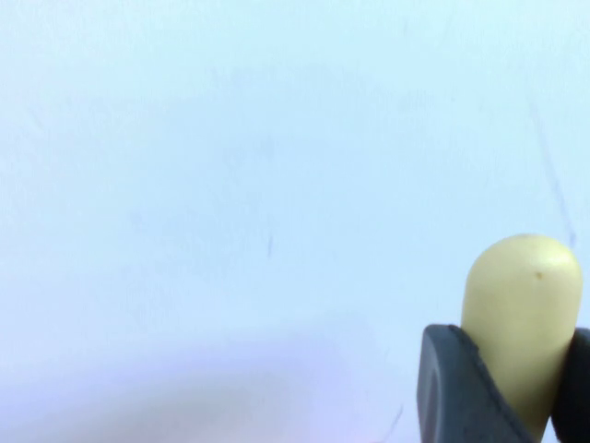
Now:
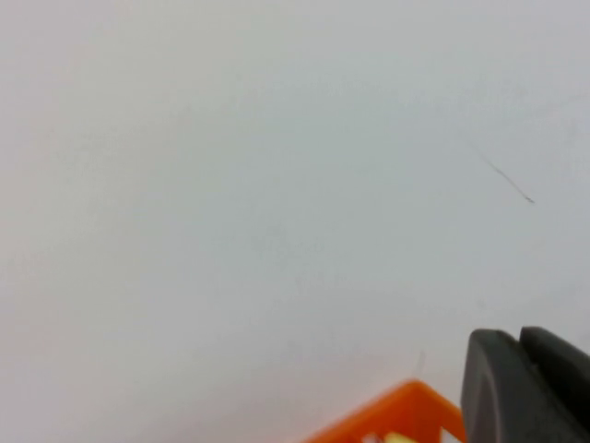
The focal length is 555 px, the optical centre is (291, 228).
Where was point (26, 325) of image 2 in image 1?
out of view
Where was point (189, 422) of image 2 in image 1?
out of view
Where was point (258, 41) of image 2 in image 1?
out of view
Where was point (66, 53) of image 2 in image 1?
out of view
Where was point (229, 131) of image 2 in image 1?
out of view
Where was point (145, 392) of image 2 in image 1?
out of view
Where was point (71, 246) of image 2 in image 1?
out of view
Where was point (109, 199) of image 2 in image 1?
out of view
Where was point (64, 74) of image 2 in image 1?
out of view
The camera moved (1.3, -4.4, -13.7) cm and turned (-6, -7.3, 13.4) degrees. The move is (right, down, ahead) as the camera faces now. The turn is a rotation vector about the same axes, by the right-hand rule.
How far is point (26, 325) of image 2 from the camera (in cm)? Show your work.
In image 1: out of view, so can't triangulate
Estimated depth: about 30.7 cm
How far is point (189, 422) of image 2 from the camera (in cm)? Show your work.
In image 1: out of view, so can't triangulate
Estimated depth: about 36.7 cm
